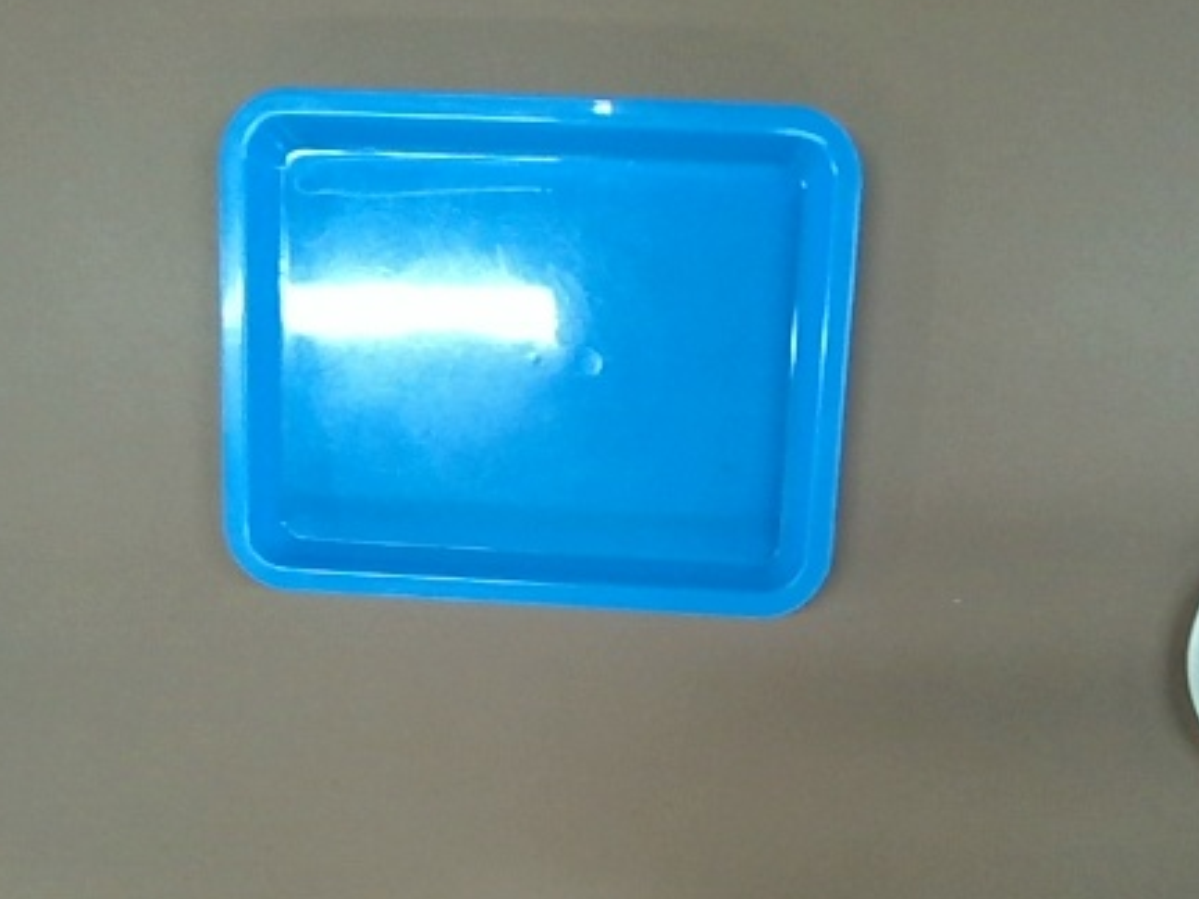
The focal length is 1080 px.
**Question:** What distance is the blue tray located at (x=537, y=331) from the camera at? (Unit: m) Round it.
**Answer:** 0.59 m.

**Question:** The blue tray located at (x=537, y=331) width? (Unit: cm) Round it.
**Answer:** 33 cm.

